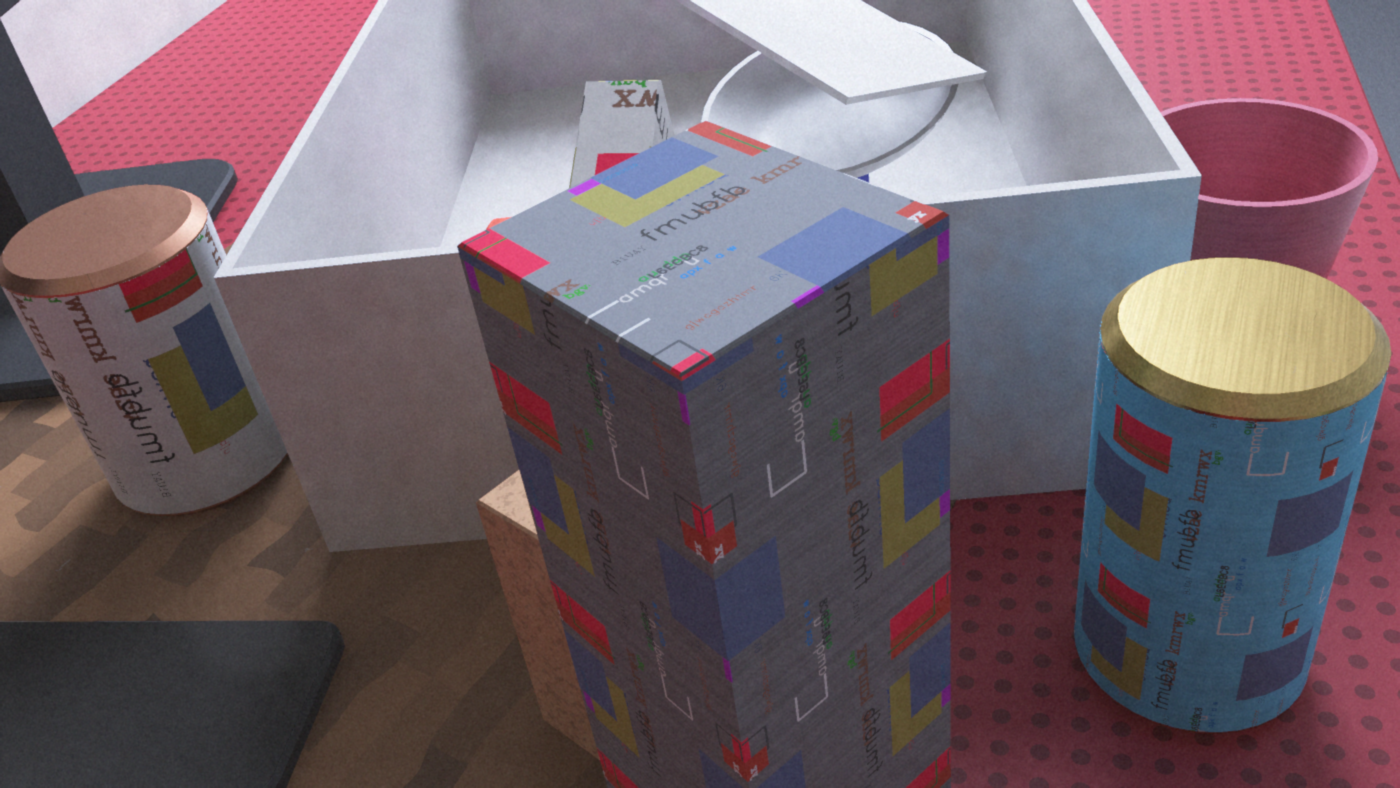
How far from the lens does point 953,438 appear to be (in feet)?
1.40

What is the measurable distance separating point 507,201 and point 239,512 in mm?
240

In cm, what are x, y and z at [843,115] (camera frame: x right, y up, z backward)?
(6.6, 12.8, -57.3)

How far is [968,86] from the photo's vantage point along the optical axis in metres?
0.70

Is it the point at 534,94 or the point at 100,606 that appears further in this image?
the point at 534,94

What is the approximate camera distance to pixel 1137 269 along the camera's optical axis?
0.38 meters

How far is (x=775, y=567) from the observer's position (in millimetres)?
232

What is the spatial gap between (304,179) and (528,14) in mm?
322

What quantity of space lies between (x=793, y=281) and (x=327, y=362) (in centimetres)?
24.1

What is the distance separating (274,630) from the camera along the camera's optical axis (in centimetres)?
42.1

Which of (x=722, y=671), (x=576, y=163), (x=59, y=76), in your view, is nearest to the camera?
(x=722, y=671)

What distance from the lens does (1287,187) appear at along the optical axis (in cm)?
49.0

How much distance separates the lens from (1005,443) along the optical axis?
0.43m

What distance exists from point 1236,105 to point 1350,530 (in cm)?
17.5

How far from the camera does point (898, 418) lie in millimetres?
239

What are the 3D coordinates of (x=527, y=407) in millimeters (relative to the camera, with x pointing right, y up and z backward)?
(-34, -3, -249)

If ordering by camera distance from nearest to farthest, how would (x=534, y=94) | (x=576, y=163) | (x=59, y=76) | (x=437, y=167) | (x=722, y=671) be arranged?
1. (x=722, y=671)
2. (x=576, y=163)
3. (x=437, y=167)
4. (x=534, y=94)
5. (x=59, y=76)

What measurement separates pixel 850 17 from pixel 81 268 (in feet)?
1.06

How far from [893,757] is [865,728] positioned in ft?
0.07

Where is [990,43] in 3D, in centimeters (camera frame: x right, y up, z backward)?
(15.5, 18.7, -66.8)

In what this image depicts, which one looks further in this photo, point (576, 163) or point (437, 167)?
point (437, 167)

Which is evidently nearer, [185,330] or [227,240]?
[185,330]

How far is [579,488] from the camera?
0.817ft
